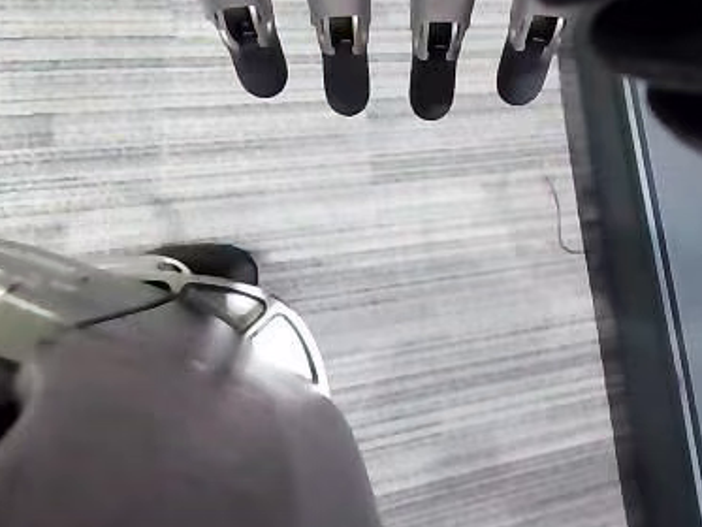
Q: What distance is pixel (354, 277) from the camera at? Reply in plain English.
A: Estimated at 0.639 m.
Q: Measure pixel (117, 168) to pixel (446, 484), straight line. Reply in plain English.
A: Approximately 0.480 m.
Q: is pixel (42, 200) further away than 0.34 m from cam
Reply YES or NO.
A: YES
